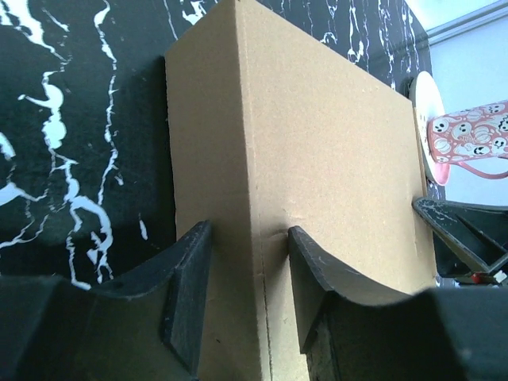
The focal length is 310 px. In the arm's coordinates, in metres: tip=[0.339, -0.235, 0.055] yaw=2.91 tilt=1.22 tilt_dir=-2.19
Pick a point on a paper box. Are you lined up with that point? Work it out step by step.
Paper box: pixel (288, 138)
Going straight down, the gripper lands at: (251, 233)
Offset right in the image ≈ 0.010 m
Offset up in the image ≈ 0.048 m
Image right, in the arm's axes = (cos(yaw), sin(yaw)) = (cos(2.91), sin(2.91)) = (-0.973, 0.230)
Image up, in the arm's axes = (-sin(yaw), cos(yaw)) = (-0.230, -0.973)
Move = offset right · image right + offset up · image up = 0.010 · (-0.973, 0.230) + 0.048 · (-0.230, -0.973) = (-0.021, -0.044) m
New position = tip + move = (0.339, -0.235) + (-0.021, -0.044) = (0.318, -0.279) m
Length of the move = √((-0.021)² + (-0.044)²) = 0.049 m
Lined up (within 0.02 m)? 0.049 ≥ 0.02, so no
